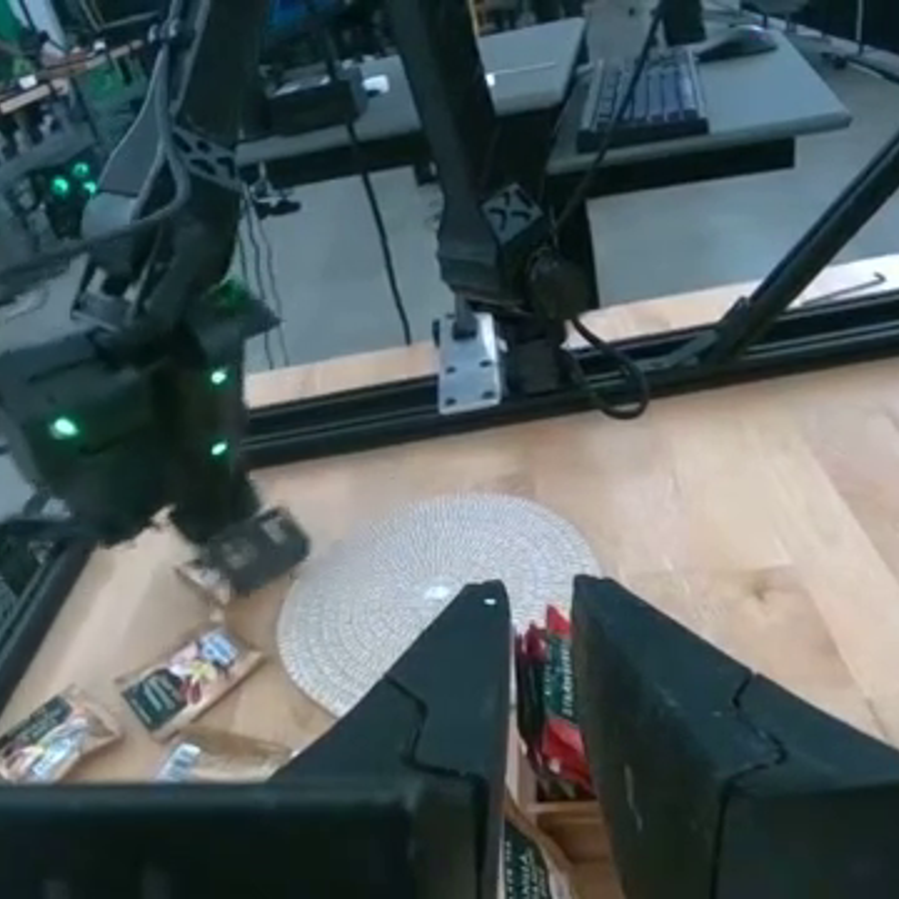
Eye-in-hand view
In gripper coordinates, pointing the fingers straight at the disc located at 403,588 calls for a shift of 1.8 inches to the left and 7.7 inches down.
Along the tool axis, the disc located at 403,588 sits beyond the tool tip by 14.0 inches.
